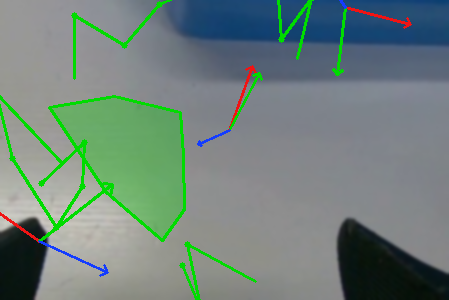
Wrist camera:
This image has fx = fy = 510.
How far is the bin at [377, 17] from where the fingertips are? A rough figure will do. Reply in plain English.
Around 322 mm, I'd say.
